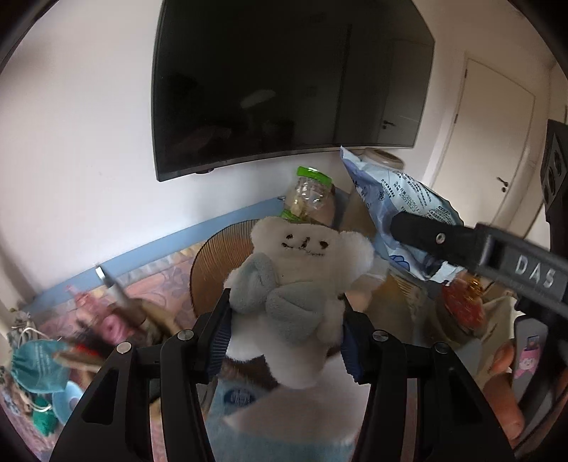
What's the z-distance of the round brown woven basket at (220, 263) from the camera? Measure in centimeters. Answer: about 25.2 cm
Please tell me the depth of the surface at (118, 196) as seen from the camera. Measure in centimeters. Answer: about 26.7 cm
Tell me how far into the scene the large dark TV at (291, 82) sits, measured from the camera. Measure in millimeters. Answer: about 256 mm
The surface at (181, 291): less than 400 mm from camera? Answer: yep
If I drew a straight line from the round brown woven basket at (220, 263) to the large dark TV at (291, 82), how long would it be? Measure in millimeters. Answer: about 268 mm
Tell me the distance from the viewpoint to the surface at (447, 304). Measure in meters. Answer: about 0.242 m
